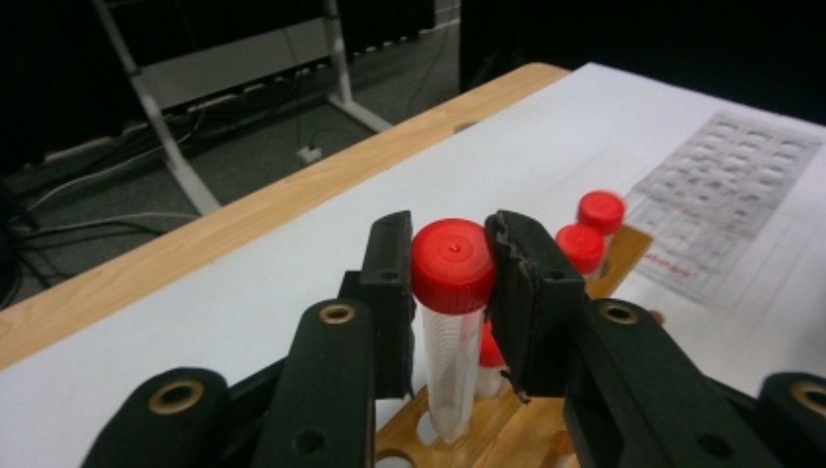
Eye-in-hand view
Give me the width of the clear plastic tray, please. Approx. 8.0 centimeters.
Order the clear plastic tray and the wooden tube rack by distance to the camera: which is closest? The wooden tube rack.
